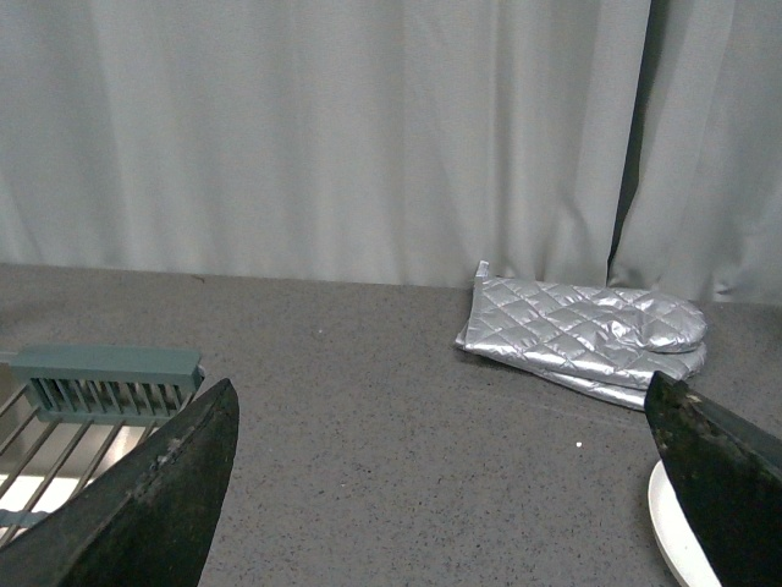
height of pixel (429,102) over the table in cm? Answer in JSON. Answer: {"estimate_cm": 23.6}
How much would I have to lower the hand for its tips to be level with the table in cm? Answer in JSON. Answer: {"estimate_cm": 27.5}
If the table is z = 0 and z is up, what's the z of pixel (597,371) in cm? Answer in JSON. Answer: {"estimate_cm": 2.7}
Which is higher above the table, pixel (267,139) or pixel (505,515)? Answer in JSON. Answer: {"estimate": "pixel (267,139)"}
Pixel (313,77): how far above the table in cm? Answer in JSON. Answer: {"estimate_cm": 25.5}
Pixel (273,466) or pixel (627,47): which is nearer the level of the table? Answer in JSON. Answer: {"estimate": "pixel (273,466)"}
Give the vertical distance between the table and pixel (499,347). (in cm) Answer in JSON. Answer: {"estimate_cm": 3.1}
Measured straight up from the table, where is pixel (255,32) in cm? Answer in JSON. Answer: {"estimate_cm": 29.8}
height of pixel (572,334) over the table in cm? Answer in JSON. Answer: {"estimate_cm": 3.5}
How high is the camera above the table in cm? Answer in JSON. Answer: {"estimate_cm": 34.5}
